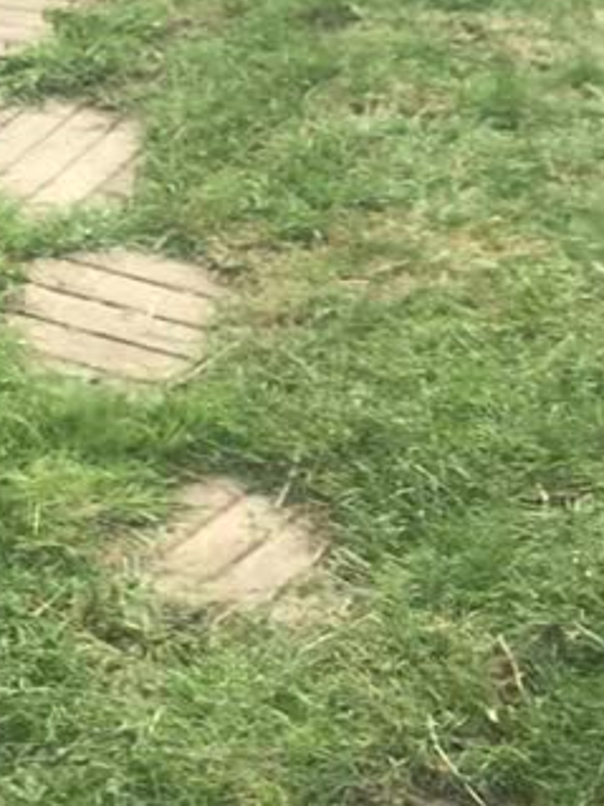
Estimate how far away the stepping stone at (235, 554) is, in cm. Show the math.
Edges: (147, 551), (324, 551)
Real size ~ 33.2 cm
Size in the image = 324 - 147 = 177 px
Focal length ~ 2030 px
Distance from the camera = focal length * real size / size in the image = 2030 * 33.2 / 177 = 380.8 cm
